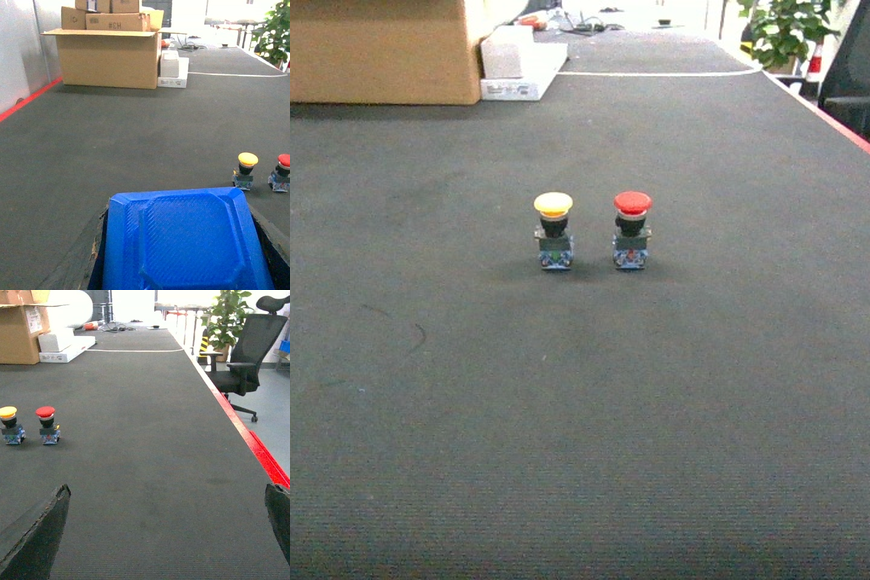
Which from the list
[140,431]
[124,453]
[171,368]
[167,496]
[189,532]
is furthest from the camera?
[171,368]

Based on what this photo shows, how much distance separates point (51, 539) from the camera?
8.4 cm

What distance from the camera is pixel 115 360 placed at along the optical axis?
4.019ft

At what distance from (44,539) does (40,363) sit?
4.018 feet

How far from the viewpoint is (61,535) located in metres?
0.09

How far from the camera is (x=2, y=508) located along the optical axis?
37.3 cm

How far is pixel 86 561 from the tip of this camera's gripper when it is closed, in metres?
0.26

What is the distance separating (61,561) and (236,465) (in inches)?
13.89

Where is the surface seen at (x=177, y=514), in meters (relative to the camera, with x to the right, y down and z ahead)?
(0.050, 0.122, 0.370)

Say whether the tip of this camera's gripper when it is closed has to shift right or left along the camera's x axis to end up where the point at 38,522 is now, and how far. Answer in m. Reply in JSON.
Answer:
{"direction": "left", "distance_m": 0.042}

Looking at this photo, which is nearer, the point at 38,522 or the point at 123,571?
the point at 38,522

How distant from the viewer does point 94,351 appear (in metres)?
1.41

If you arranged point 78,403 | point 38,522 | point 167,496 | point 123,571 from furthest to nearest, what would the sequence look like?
1. point 78,403
2. point 167,496
3. point 123,571
4. point 38,522

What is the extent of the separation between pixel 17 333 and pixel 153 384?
0.66 metres

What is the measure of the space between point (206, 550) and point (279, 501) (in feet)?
0.86

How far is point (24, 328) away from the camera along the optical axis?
1054 millimetres

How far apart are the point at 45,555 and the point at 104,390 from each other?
0.81 meters

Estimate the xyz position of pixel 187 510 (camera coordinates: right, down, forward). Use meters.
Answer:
(0.066, 0.118, 0.378)

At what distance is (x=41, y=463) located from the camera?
0.47m

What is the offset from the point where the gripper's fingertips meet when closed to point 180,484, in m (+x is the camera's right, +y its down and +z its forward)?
(0.055, 0.063, 0.329)

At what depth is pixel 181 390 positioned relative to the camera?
0.86m

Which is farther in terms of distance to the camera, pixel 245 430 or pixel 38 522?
pixel 245 430

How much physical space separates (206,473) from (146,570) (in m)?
0.22

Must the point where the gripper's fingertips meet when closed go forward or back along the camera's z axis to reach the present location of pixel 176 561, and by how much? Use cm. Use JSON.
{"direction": "forward", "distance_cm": 20.4}

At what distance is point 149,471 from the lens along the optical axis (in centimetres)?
45.9

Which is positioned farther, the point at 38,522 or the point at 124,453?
the point at 124,453

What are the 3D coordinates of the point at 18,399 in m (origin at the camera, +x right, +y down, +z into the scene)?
(-0.399, -0.112, 0.770)
